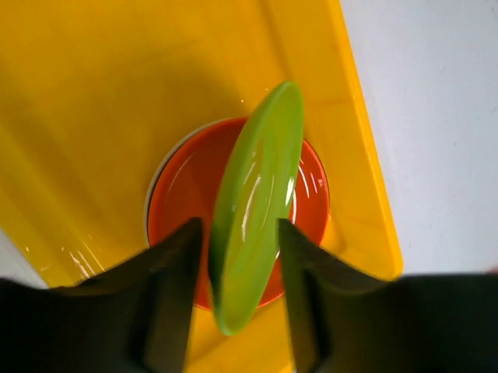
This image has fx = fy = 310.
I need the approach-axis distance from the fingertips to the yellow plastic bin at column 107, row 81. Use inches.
Close to 4.3 inches.
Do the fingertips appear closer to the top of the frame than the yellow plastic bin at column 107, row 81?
No.
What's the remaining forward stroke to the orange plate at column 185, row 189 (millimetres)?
It's 47 millimetres.
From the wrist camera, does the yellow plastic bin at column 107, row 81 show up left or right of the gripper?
Left, no doubt.
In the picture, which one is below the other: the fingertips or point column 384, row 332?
Point column 384, row 332 appears below the fingertips in the picture.
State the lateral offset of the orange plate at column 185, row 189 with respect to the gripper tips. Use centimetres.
3.8 centimetres to the left.
